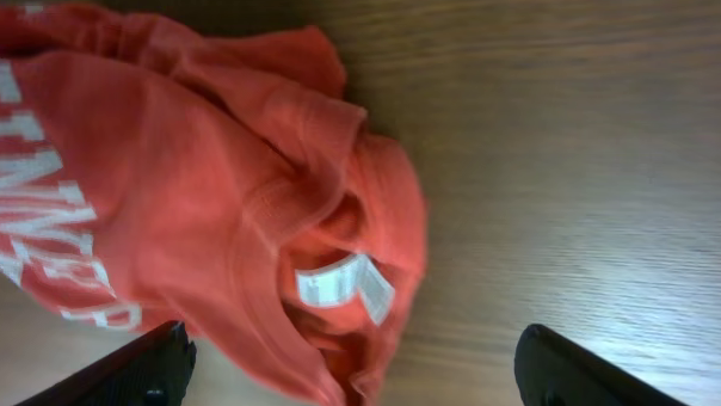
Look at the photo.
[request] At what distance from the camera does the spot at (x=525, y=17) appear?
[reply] The camera is separated from the spot at (x=525, y=17) by 7 in.
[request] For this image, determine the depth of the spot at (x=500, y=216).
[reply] In this image, the depth of the spot at (x=500, y=216) is roughly 8 in.
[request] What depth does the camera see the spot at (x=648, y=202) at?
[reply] In camera coordinates, the spot at (x=648, y=202) has a depth of 7 in.
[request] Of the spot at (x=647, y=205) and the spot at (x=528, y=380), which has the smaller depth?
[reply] In the comparison between the spot at (x=647, y=205) and the spot at (x=528, y=380), the closer to the camera is the spot at (x=528, y=380).
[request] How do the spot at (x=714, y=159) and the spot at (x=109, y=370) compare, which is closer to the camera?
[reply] Out of the spot at (x=714, y=159) and the spot at (x=109, y=370), closest to the camera is the spot at (x=109, y=370).
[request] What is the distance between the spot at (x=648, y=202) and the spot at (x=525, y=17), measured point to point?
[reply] In the real scene, the spot at (x=648, y=202) and the spot at (x=525, y=17) are separated by 4 in, point to point.
